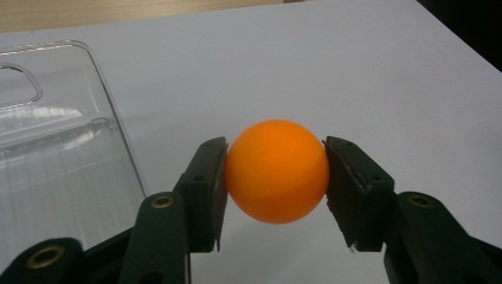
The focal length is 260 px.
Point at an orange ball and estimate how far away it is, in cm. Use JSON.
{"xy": [276, 163], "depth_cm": 7.5}
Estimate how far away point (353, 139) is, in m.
0.271
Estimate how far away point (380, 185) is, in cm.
6.7
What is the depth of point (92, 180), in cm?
18.8
